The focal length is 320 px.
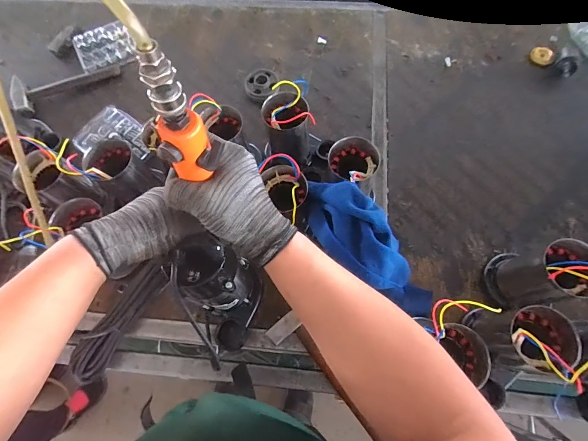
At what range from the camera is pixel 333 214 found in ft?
1.72

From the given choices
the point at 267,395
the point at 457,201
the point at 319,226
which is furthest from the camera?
the point at 267,395

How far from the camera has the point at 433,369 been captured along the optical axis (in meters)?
0.27

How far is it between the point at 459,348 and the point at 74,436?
146.4cm

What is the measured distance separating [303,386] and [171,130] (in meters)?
0.53

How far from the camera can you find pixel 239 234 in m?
0.32

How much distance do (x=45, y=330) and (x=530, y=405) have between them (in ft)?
2.35

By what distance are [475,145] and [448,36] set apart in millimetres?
341

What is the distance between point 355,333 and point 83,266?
26.2 cm

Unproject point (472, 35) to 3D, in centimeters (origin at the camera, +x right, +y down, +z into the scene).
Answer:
(50.2, -51.9, 90.7)

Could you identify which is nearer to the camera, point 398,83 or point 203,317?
point 203,317

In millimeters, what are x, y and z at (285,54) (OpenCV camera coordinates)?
(-23, -468, 909)

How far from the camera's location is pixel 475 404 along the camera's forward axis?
259mm

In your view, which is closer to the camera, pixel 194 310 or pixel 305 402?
pixel 194 310

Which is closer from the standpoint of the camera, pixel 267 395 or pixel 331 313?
pixel 331 313

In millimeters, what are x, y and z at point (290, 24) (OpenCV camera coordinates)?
(-11, -569, 935)

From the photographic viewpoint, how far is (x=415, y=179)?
73.9 centimetres

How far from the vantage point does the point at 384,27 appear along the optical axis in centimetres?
92.2

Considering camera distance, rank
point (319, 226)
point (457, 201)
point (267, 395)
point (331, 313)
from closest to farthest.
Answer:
point (331, 313)
point (319, 226)
point (457, 201)
point (267, 395)

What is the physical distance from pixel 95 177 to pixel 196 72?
0.47 metres

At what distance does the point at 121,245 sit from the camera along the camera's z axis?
330 mm

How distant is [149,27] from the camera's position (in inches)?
37.35

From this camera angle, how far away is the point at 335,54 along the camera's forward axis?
2.966 ft
